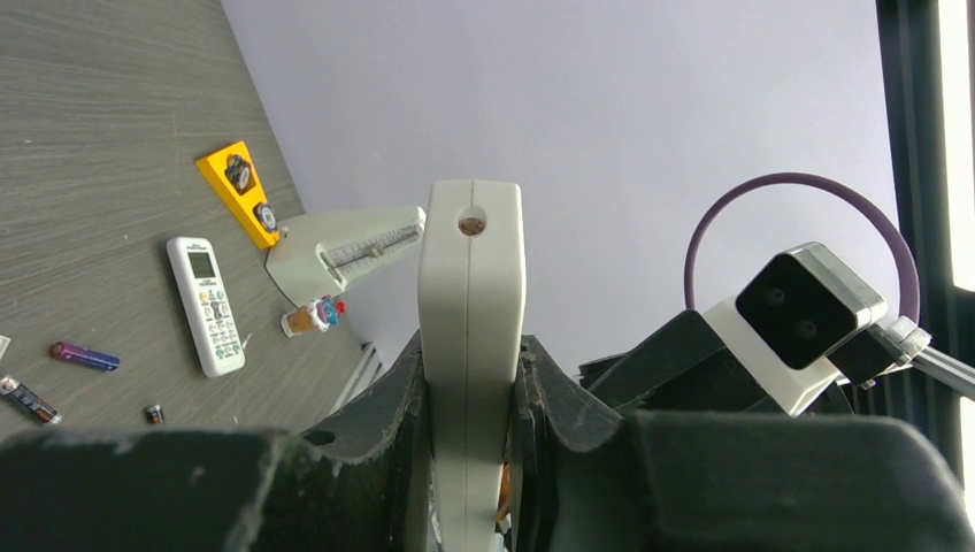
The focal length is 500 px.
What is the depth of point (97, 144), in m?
0.412
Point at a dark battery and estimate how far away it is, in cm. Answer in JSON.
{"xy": [15, 390], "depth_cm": 29.5}
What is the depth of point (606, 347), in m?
0.885
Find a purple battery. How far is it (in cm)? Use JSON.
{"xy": [66, 351], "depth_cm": 32.6}
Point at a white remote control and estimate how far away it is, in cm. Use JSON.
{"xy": [191, 250], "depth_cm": 45.9}
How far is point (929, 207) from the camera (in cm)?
203.9
